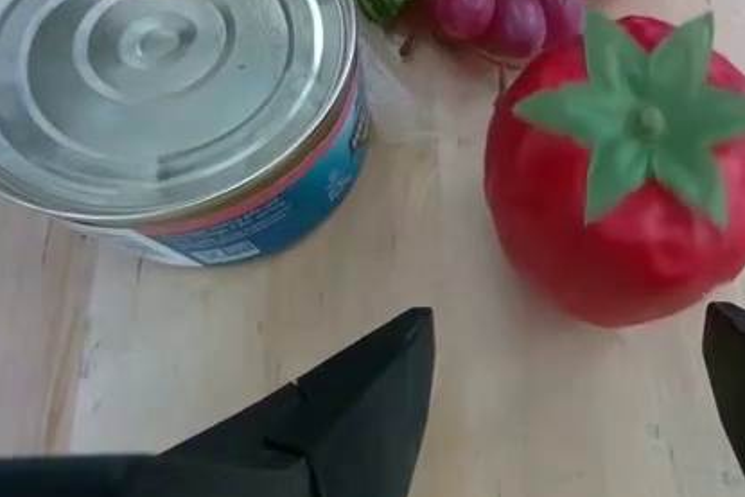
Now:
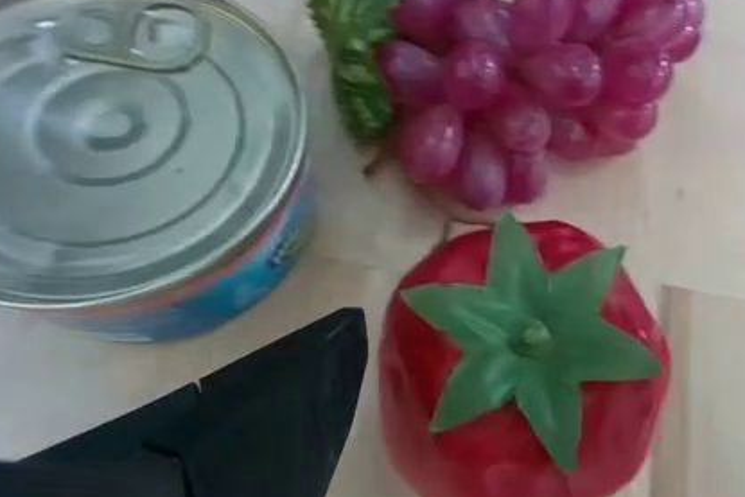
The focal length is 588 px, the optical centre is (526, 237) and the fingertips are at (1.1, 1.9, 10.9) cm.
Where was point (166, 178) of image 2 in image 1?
[230, 78]
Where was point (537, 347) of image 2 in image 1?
[655, 129]
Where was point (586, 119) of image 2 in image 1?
out of view
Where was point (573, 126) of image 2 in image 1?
out of view
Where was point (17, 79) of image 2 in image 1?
[52, 20]
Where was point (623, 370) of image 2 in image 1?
out of view
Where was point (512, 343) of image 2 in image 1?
[631, 130]
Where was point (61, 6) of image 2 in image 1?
out of view
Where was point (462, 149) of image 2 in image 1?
out of view
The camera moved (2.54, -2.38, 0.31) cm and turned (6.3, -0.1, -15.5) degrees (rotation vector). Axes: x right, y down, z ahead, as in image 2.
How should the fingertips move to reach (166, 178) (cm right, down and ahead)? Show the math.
In image 1: (230, 78)
Lens distortion: small
With the camera's turn undone = (230, 78) rotated by (-6.3, 0.1, 15.5) degrees = (283, 75)
Parallax in x = 283 - 166 = 117 px
Pixels from centre = 283 - 526 = -243 px
Depth = (focal length · move right - pixels from centre · move ahead) / parallax = (588 · 2.54 - (-243) · 0.31) / 117 = (1493.52 - (-75.33)) / 117 = 1568.85 / 117 = 13.4 cm
Right of the camera = (x - centre x) · depth / focal length = (166 - 526) · 13.4 / 588 = -8.2 cm
Down from the camera = (y - centre y) · depth / focal length = (178 - 237) · 13.4 / 588 = -1.3 cm
From the fingertips = (right, down, depth) - fingertips = (-8.2, -1.3, 13.4) - (1.1, 1.9, 10.9) = (-9.3, -3.2, 2.5) cm
Would the fingertips close on that exact spot? no
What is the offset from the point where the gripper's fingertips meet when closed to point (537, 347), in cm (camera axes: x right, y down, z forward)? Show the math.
In image 1: (655, 129)
Lens distortion: small
With the camera's turn undone = (655, 129) rotated by (-6.3, 0.1, 15.5) degrees = (670, 232)
Parallax in x = 670 - 537 = 133 px
Pixels from centre = 670 - 526 = 144 px
Depth = (focal length · move right - pixels from centre · move ahead) / parallax = (588 · 2.54 - 144 · 0.31) / 133 = (1493.52 - 44.64) / 133 = 1448.88 / 133 = 10.9 cm
Right of the camera = (x - centre x) · depth / focal length = (537 - 526) · 10.9 / 588 = 0.2 cm
Down from the camera = (y - centre y) · depth / focal length = (347 - 237) · 10.9 / 588 = 2.0 cm
From the fingertips = (right, down, depth) - fingertips = (0.2, 2.0, 10.9) - (1.1, 1.9, 10.9) = (-0.9, 0.1, 0.0) cm
Would the fingertips close on that exact spot? yes
